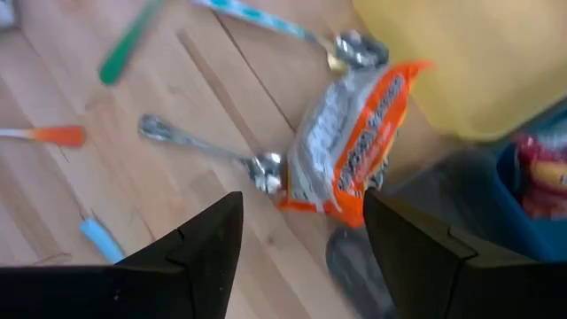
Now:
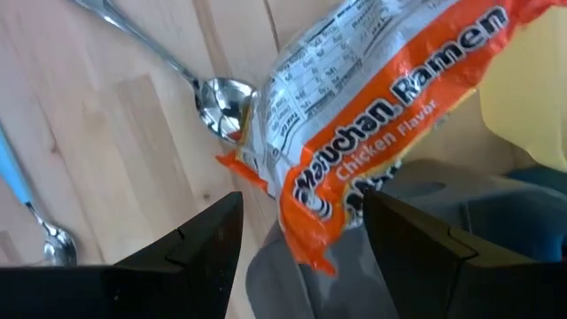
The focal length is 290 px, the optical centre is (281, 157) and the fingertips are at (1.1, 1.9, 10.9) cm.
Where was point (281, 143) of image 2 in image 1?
[322, 169]
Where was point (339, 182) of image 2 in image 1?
[360, 180]
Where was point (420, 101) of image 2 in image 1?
[383, 124]
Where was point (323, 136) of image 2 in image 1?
[342, 159]
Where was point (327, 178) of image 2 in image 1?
[352, 181]
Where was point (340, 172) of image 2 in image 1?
[358, 176]
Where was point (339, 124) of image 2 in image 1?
[350, 149]
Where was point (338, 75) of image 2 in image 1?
[338, 127]
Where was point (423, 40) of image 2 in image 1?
[373, 97]
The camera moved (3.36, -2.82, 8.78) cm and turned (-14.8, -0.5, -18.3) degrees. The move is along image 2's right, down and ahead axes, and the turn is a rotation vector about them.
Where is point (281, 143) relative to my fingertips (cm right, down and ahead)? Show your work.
Same point in image 1: (322, 169)
Lens distortion: small
With the camera's turn undone = (322, 169) rotated by (14.8, 0.5, 18.3) degrees = (331, 107)
Parallax in x = 331 - 281 = 50 px
Pixels from centre = 331 - 281 = 50 px
Depth = (focal length × move right - pixels from centre × move ahead) / parallax = (290 × 3.36 - 50 × 8.78) / 50 = (974.4 - 439) / 50 = 535.4 / 50 = 10.7 cm
Right of the camera = (x - centre x) × depth / focal length = (281 - 281) × 10.7 / 290 = 0.0 cm
Down from the camera = (y - centre y) × depth / focal length = (143 - 157) × 10.7 / 290 = -0.5 cm
Offset = (right, down, depth) - fingertips = (0.0, -0.5, 10.7) - (1.1, 1.9, 10.9) = (-1.1, -2.4, -0.2) cm
Between the fingers? no
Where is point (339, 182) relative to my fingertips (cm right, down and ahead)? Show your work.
Same point in image 1: (360, 180)
Lens distortion: small
With the camera's turn undone = (360, 180) rotated by (14.8, 0.5, 18.3) degrees = (364, 130)
Parallax in y = 130 - 182 = -52 px
Pixels from centre = 130 - 157 = -27 px
Depth = (focal length × move down - pixels from centre × move ahead) / parallax = (290 × (-2.82) - (-27) × 8.78) / (-52) = (-817.8 - (-237.06)) / (-52) = -580.74 / (-52) = 11.2 cm
Right of the camera = (x - centre x) × depth / focal length = (339 - 281) × 11.2 / 290 = 2.2 cm
Down from the camera = (y - centre y) × depth / focal length = (182 - 157) × 11.2 / 290 = 1.0 cm
Offset = (right, down, depth) - fingertips = (2.2, 1.0, 11.2) - (1.1, 1.9, 10.9) = (1.1, -0.9, 0.3) cm
Between the fingers? maybe
